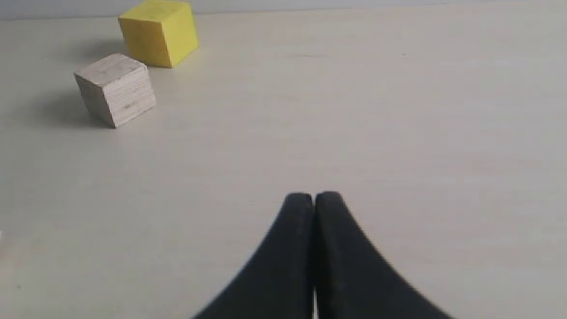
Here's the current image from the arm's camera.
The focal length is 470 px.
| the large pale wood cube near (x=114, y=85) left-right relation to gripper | left |
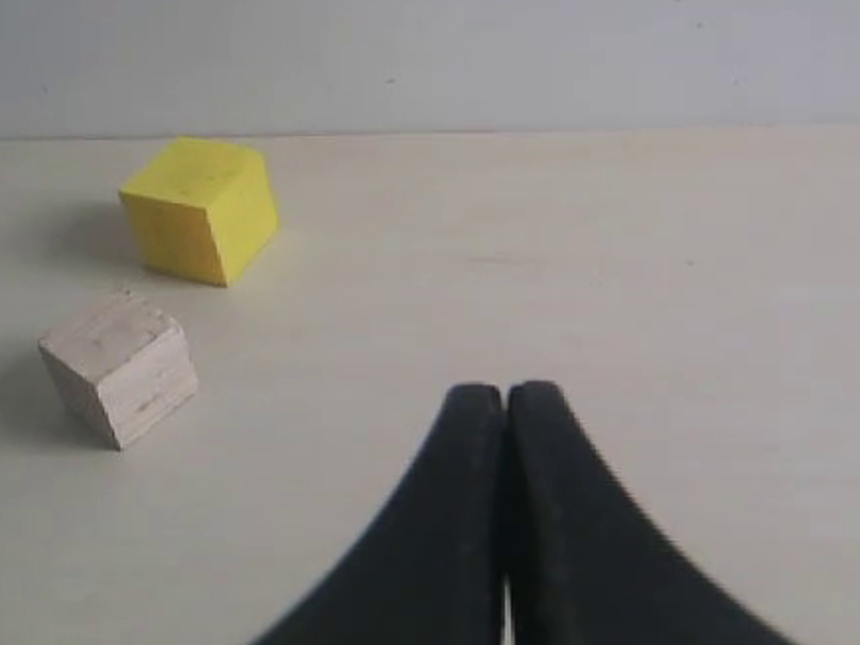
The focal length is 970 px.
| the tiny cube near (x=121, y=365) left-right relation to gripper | left |
